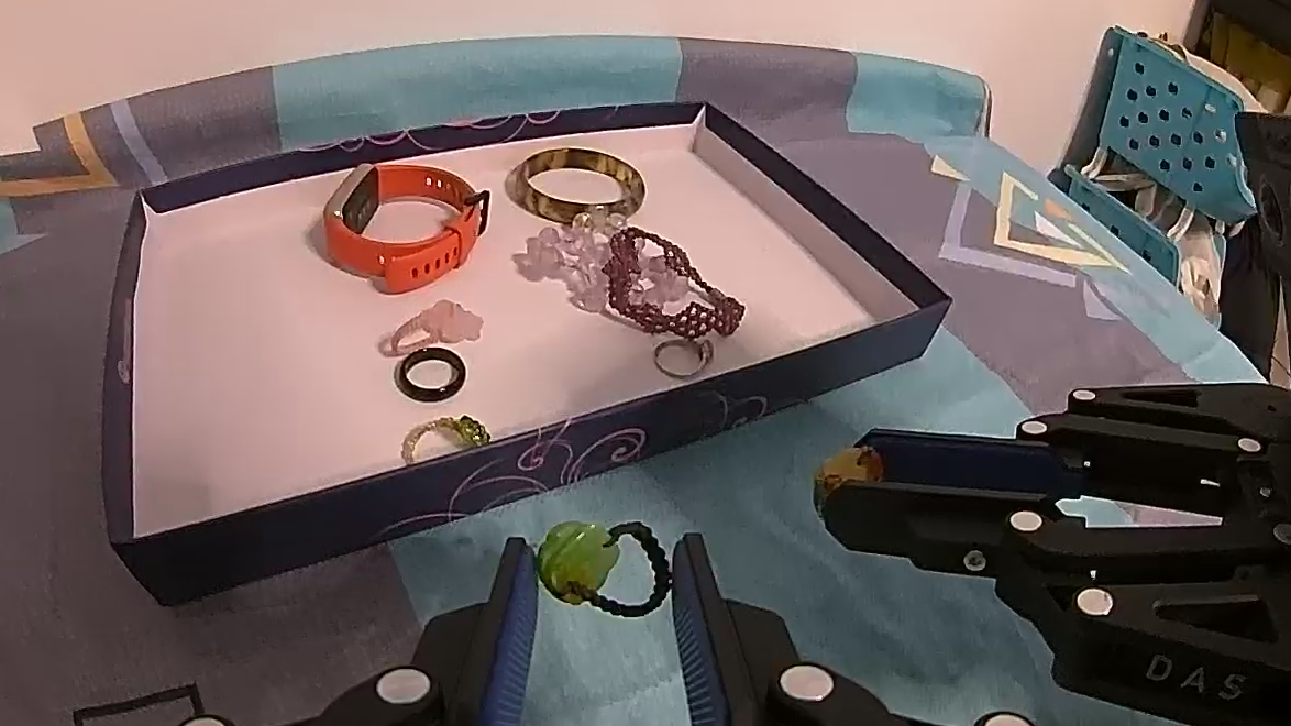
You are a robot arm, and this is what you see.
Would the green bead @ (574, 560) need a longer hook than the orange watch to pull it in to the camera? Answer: no
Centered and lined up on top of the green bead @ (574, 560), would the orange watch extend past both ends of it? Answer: yes
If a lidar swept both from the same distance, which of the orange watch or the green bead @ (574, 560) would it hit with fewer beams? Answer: the green bead
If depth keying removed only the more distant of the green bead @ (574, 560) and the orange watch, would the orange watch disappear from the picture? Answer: yes
